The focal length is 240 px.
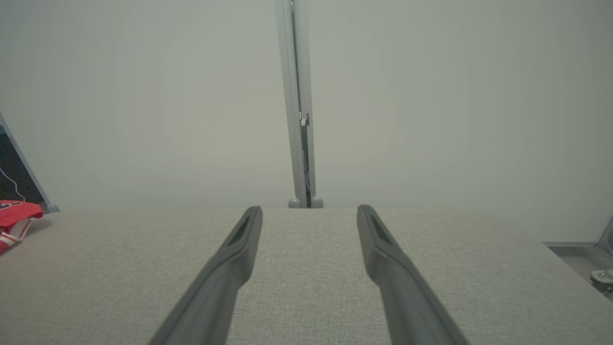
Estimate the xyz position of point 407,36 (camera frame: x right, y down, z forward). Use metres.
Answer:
(0.240, -0.369, 0.549)

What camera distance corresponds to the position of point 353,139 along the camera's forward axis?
2.216 feet

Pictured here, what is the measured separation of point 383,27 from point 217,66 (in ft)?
1.403

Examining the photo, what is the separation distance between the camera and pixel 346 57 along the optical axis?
1.920ft

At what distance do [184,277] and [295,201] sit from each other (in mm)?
501

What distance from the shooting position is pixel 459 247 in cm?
32.6

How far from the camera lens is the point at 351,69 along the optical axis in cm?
59.6

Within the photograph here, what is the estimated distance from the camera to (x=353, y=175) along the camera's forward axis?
2.378 feet

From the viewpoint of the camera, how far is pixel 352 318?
233mm

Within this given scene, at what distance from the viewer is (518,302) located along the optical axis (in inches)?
9.43

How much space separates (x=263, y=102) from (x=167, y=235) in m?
0.428

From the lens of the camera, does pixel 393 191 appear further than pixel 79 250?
Yes

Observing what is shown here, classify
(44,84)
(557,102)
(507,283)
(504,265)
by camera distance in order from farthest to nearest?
(44,84), (557,102), (504,265), (507,283)

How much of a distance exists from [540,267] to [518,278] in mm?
50

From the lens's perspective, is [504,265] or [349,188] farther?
[349,188]

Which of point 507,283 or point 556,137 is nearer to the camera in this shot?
point 507,283

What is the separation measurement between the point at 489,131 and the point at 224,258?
0.769m

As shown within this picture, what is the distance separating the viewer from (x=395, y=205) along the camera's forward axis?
75.0 centimetres

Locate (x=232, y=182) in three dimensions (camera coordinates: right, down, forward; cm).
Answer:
(-23.9, -3.2, 77.0)

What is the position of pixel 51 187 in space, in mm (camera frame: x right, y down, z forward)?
(-960, -19, 852)

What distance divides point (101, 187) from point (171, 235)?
2.231 ft

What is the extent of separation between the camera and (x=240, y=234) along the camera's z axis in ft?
0.292

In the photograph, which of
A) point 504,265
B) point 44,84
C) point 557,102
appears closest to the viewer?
point 504,265
